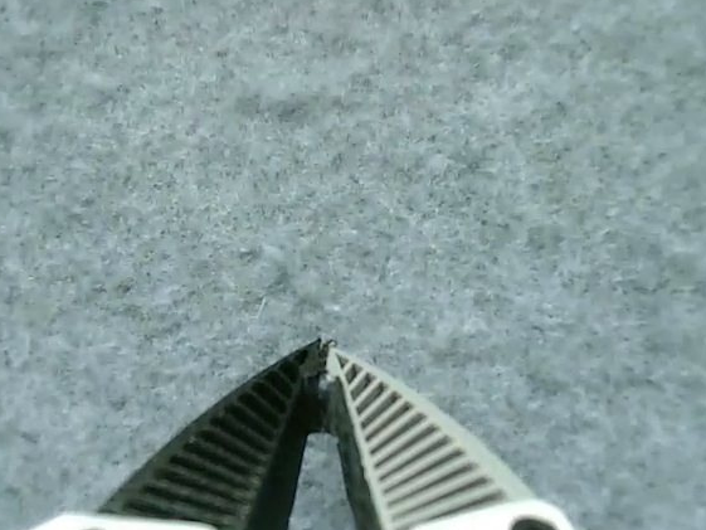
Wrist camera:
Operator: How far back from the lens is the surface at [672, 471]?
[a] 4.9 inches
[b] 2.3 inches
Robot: [a] 4.9 inches
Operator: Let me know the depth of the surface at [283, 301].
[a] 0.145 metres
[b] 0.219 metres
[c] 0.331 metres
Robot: [a] 0.145 metres
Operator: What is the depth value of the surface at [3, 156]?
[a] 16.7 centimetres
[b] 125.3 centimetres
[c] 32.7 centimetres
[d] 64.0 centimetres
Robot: [a] 16.7 centimetres
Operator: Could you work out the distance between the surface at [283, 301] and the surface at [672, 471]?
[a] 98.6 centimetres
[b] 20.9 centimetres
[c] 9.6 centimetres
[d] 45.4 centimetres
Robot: [c] 9.6 centimetres
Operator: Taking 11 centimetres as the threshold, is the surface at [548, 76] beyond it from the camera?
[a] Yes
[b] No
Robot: [a] Yes
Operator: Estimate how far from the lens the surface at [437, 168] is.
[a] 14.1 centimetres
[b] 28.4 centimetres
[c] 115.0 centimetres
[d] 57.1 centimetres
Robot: [a] 14.1 centimetres
